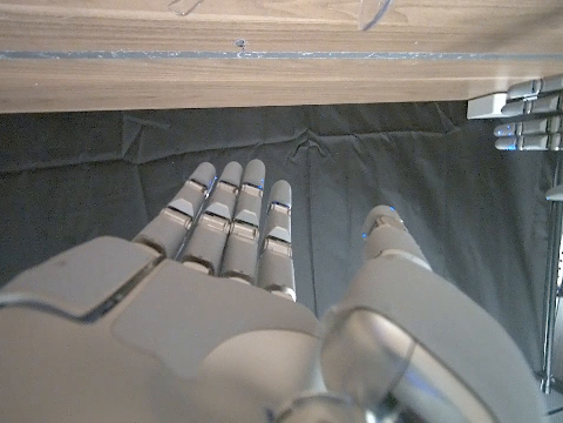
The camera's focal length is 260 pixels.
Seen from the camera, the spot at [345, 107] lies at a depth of 64.2 centimetres.
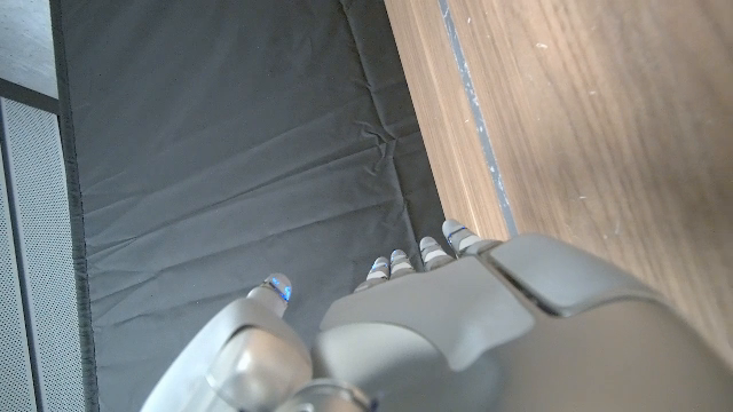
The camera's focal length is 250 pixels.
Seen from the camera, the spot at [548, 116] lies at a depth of 15.2 centimetres.
